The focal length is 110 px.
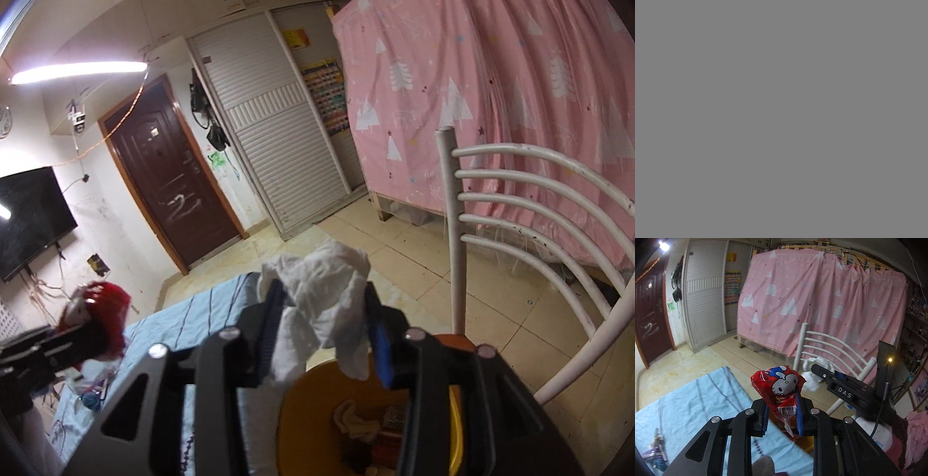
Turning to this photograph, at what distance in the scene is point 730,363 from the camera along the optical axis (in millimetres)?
1456

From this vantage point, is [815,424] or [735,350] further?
[735,350]

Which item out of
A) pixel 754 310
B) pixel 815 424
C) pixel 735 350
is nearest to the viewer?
pixel 815 424

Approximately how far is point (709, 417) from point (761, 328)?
1.304 metres

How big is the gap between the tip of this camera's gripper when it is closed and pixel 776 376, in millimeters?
33

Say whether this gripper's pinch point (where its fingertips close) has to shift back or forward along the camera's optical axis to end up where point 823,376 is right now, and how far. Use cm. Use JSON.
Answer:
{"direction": "forward", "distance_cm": 5.3}

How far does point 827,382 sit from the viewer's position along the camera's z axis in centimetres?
16.2

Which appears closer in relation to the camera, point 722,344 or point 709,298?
point 709,298

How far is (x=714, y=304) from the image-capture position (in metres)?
1.479

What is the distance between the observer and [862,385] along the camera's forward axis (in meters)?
0.178

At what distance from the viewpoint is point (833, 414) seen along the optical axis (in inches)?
41.68

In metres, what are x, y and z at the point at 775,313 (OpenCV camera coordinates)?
(-0.081, -0.579, 1.225)

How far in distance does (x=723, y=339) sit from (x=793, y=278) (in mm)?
1675

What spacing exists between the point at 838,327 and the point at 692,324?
2.056 meters

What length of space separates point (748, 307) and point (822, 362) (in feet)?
4.737

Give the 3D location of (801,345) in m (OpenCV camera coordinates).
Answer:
(0.090, -0.081, 0.524)

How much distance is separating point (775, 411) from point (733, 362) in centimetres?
155.8

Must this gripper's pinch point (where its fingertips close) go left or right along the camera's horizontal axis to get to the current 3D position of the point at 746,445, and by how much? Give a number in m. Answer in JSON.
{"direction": "left", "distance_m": 0.019}

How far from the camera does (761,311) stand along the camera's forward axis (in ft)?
4.181

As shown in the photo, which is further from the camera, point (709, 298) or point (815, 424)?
point (709, 298)

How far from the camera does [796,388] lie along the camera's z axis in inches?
4.30

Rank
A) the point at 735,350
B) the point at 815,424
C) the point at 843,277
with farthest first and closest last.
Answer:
the point at 735,350 > the point at 843,277 > the point at 815,424

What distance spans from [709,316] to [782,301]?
1301mm

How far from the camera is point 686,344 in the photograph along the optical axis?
169.9 centimetres

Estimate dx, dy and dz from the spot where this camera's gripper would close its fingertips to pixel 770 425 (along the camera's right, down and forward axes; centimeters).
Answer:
(-2.4, 9.8, 8.3)

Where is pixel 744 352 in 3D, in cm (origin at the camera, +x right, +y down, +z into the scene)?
(-59.2, -16.1, 170.2)

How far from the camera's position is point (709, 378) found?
0.918ft
